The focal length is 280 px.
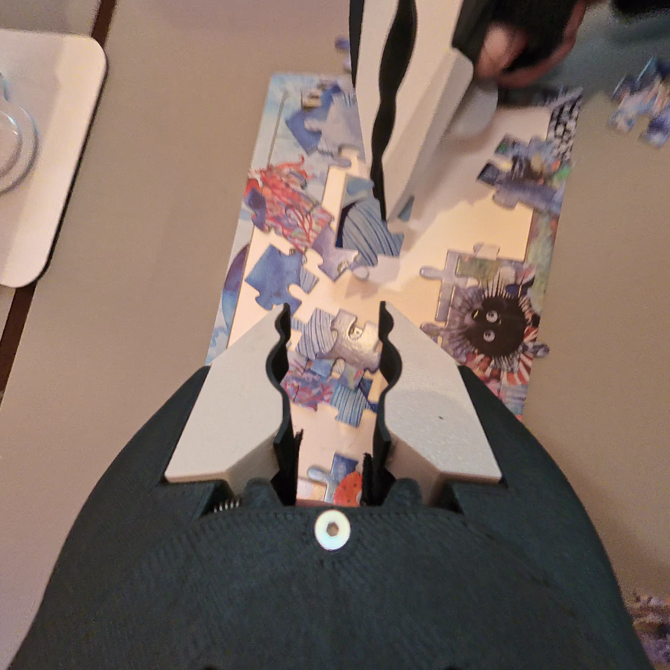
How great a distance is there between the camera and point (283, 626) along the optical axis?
0.039 meters

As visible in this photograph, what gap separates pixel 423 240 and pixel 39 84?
0.367 m

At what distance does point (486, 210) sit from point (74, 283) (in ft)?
1.062

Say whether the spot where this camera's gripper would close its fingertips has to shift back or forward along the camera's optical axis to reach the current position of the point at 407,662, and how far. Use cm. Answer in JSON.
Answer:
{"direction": "back", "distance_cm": 11.5}

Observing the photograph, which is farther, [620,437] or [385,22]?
[620,437]

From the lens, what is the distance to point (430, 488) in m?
0.064

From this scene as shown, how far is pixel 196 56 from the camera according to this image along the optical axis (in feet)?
0.760

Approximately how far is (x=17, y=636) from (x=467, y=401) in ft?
1.242

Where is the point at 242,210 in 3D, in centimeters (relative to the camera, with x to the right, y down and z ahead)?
(-7.1, -9.6, 21.5)

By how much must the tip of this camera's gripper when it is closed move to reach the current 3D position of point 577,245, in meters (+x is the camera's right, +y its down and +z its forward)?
(0.152, -0.041, 0.025)

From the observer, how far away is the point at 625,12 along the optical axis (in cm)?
16.0

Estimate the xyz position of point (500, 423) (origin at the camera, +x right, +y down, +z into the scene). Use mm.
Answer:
(43, 23, 73)

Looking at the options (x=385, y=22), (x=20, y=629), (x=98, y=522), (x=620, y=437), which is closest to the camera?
(x=98, y=522)

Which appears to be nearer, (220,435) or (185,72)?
(220,435)

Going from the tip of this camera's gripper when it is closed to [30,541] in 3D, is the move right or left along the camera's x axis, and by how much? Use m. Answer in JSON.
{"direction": "left", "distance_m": 0.240}

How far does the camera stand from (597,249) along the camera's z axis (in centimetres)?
17.5

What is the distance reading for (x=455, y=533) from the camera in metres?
0.049

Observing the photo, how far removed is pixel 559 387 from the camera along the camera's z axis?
6.79 inches

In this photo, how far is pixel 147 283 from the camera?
0.734 feet

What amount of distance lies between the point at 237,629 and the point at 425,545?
3.0 centimetres

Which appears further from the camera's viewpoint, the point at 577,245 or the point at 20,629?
the point at 20,629

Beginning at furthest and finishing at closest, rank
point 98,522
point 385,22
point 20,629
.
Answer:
point 20,629
point 385,22
point 98,522

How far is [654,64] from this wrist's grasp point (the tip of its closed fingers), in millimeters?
254

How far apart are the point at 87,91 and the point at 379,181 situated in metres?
0.291

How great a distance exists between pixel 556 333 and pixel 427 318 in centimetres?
7.8

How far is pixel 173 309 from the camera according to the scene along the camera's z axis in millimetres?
218

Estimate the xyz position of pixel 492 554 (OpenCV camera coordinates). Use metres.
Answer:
(0.026, 0.036, 0.046)
